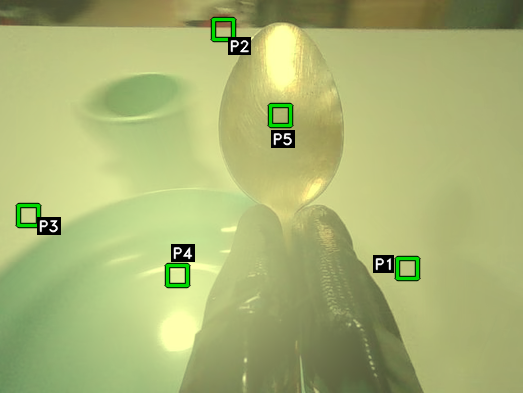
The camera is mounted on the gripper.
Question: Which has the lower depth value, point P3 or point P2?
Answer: Point P3.

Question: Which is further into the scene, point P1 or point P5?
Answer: Point P1.

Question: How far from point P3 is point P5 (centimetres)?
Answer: ~24.8 cm.

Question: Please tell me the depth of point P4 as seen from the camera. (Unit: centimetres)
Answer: ~20.5 cm.

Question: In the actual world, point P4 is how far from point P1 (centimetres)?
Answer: ~14.8 cm.

